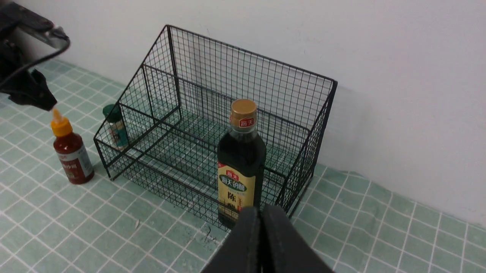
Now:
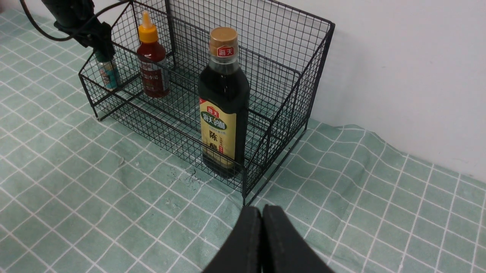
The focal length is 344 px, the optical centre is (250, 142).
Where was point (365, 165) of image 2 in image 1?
[375, 214]
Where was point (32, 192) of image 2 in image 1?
[49, 260]
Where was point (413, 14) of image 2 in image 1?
[412, 73]
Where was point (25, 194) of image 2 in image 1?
[42, 263]
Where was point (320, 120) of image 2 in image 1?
[326, 164]
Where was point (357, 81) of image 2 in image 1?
[361, 132]
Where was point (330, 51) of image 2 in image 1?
[333, 105]
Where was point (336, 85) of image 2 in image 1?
[342, 135]
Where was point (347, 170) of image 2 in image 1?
[358, 221]
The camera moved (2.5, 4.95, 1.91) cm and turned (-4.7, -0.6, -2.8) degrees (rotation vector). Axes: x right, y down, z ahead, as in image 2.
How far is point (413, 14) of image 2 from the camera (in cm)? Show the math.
Same point in image 1: (412, 73)
Lens distortion: small
With the camera's turn undone = (412, 73) rotated by (4.7, 0.6, 2.8) degrees = (424, 51)
Parallax in y = 51 - 14 = 37 px
Pixels from centre = 51 - 142 = -91 px
Depth = (focal length · move down - pixels from centre · move ahead) / parallax = (344 · 4.95 - (-91) · 1.91) / 37 = (1702.8 - (-173.81)) / 37 = 1876.61 / 37 = 50.7 cm
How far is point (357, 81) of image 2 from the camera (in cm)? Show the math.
Same point in image 1: (361, 132)
Lens distortion: small
With the camera's turn undone = (361, 132) rotated by (4.7, 0.6, 2.8) degrees = (367, 109)
Parallax in y = 109 - 81 = 28 px
Pixels from centre = 109 - 142 = -33 px
Depth = (focal length · move down - pixels from centre · move ahead) / parallax = (344 · 4.95 - (-33) · 1.91) / 28 = (1702.8 - (-63.03)) / 28 = 1765.83 / 28 = 63.1 cm
